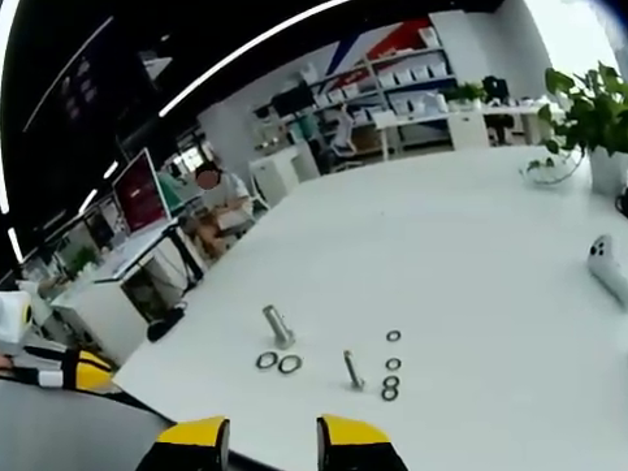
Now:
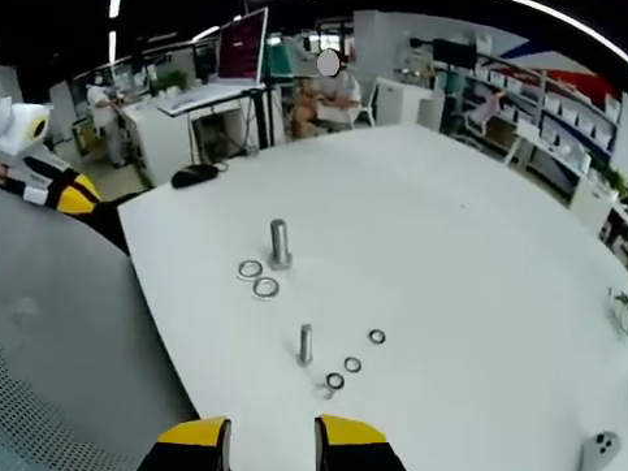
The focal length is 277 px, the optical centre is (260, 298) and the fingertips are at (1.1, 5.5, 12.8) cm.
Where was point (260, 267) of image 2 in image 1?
[274, 354]
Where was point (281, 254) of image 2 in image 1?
[283, 333]
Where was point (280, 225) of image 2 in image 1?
[271, 310]
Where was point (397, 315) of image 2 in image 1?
[397, 314]
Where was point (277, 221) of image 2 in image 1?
[267, 308]
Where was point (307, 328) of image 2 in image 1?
[348, 354]
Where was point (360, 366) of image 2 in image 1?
[400, 362]
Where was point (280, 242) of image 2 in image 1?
[278, 324]
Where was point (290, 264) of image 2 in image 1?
[294, 337]
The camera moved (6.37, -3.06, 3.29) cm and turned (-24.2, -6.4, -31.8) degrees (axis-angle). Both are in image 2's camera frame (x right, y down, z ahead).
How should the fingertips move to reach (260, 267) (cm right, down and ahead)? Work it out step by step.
In image 1: (274, 354)
Lens distortion: small
Without the rotation = (274, 354) rotated by (24.2, 6.4, 31.8) degrees = (304, 249)
Parallax in x = 304 - 260 = 44 px
Pixels from centre = 304 - 260 = 44 px
Depth = (focal length * move right - pixels from centre * move ahead) / parallax = (277 * 6.37 - 44 * 3.29) / 44 = (1764.49 - 144.76) / 44 = 1619.73 / 44 = 36.8 cm
Right of the camera = (x - centre x) * depth / focal length = (260 - 260) * 36.8 / 277 = 0.0 cm
Down from the camera = (y - centre y) * depth / focal length = (267 - 298) * 36.8 / 277 = -4.1 cm
From the fingertips = (right, down, depth) - fingertips = (0.0, -4.1, 36.8) - (1.1, 5.5, 12.8) = (-1.1, -9.6, 24.0) cm
Between the fingers? no
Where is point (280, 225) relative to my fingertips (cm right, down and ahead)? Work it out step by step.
In image 1: (271, 310)
Lens distortion: small
Without the rotation = (271, 310) rotated by (24.2, 6.4, 31.8) degrees = (328, 207)
Parallax in x = 328 - 280 = 48 px
Pixels from centre = 328 - 260 = 68 px
Depth = (focal length * move right - pixels from centre * move ahead) / parallax = (277 * 6.37 - 68 * 3.29) / 48 = (1764.49 - 223.72) / 48 = 1540.77 / 48 = 32.1 cm
Right of the camera ~ 2.3 cm
Down from the camera ~ -8.7 cm
From the fingertips = (right, down, depth) - fingertips = (2.3, -8.7, 32.1) - (1.1, 5.5, 12.8) = (1.2, -14.2, 19.3) cm
Between the fingers? no
